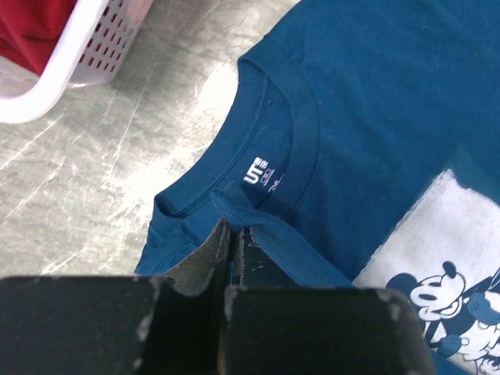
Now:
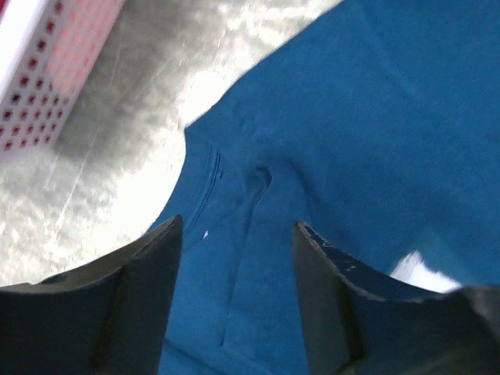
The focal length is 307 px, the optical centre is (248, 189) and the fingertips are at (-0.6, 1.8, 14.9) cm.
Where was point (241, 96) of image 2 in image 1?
[292, 26]
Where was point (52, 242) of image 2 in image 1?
[109, 173]
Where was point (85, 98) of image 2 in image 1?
[142, 34]
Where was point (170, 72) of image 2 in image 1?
[223, 7]
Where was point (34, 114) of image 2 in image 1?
[112, 35]
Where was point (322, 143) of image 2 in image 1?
[364, 70]
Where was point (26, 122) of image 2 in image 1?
[106, 41]
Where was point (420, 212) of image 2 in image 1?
[453, 135]
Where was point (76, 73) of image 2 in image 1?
[143, 2]
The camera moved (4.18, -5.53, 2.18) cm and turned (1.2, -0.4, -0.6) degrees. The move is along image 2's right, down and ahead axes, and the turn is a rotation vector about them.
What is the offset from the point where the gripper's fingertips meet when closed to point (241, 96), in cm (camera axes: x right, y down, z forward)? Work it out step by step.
Same point in image 1: (292, 26)
Lens distortion: small
With the camera's turn undone = (292, 26) rotated by (-1.2, 0.4, 0.6) degrees = (295, 34)
Parallax in y = 34 - 96 = -62 px
Pixels from centre = 34 - 189 = -155 px
Depth = (focal length * move down - pixels from centre * move ahead) / parallax = (307 * (-5.53) - (-155) * 2.18) / (-62) = (-1697.71 - (-337.9)) / (-62) = -1359.81 / (-62) = 21.9 cm
Right of the camera = (x - centre x) * depth / focal length = (241 - 248) * 21.9 / 307 = -0.5 cm
Down from the camera = (y - centre y) * depth / focal length = (96 - 189) * 21.9 / 307 = -6.6 cm
Offset = (right, down, depth) - fingertips = (-0.5, -6.6, 21.9) - (-0.6, 1.8, 14.9) = (0.1, -8.4, 7.0) cm
Is that point where the fingertips would close? no
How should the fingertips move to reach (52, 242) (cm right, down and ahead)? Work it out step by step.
Same point in image 1: (109, 173)
Lens distortion: small
With the camera's turn undone = (109, 173) rotated by (-1.2, 0.4, 0.6) degrees = (112, 178)
Parallax in y = 178 - 242 = -64 px
Pixels from centre = 178 - 189 = -11 px
Depth = (focal length * move down - pixels from centre * move ahead) / parallax = (307 * (-5.53) - (-11) * 2.18) / (-64) = (-1697.71 - (-23.98)) / (-64) = -1673.73 / (-64) = 26.2 cm
Right of the camera: about -17.0 cm
Down from the camera: about 4.6 cm
Offset = (right, down, depth) - fingertips = (-17.0, 4.6, 26.2) - (-0.6, 1.8, 14.9) = (-16.4, 2.8, 11.3) cm
Is that point where the fingertips would close? no
